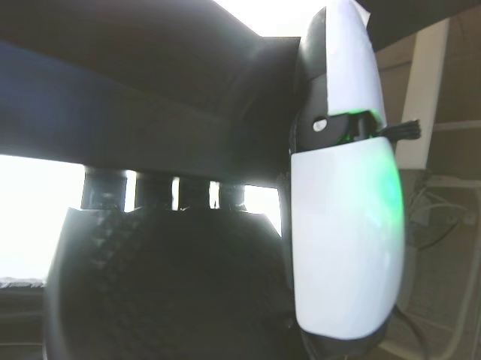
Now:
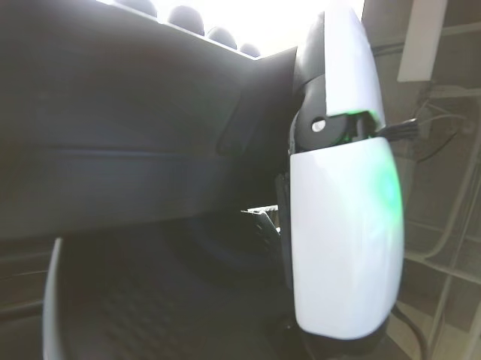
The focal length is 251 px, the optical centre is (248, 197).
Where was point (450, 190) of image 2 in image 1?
[457, 284]
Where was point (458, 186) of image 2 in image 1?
[465, 280]
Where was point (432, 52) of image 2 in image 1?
[426, 143]
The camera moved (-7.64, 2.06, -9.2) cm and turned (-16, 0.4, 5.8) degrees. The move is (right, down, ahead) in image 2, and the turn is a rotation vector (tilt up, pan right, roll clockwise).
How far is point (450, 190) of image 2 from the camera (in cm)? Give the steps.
In image 1: (457, 284)
Lens distortion: too large to triangulate
Depth ≈ 204.5 cm
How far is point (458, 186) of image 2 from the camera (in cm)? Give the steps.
In image 1: (465, 280)
Lens distortion: too large to triangulate
Depth ≈ 202.7 cm
